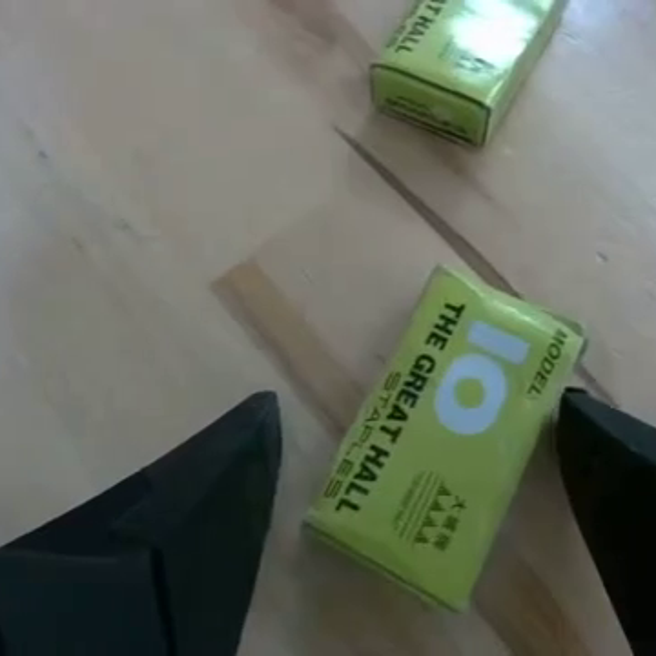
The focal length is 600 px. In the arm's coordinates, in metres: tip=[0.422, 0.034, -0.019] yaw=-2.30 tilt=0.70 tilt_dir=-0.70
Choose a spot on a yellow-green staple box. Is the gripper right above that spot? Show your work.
Yellow-green staple box: at (449, 436)
Spot straight below the gripper: (433, 425)
Error right in the image: about 0.001 m
Error up in the image: about -0.006 m
Image right, in the arm's axes = (cos(yaw), sin(yaw)) = (cos(-2.30), sin(-2.30)) = (-0.666, -0.746)
Image up, in the arm's axes = (-sin(yaw), cos(yaw)) = (0.746, -0.666)
Move = error right * image right + error up * image up = 0.001 * (-0.666, -0.746) + (-0.006) * (0.746, -0.666) = (-0.005, 0.003) m
New position = tip + move = (0.422, 0.034) + (-0.005, 0.003) = (0.417, 0.037) m
Length of the move = sqrt((-0.005)^2 + 0.003^2) = 0.006 m
Lined up (within 0.02 m)? 0.006 < 0.02, so yes
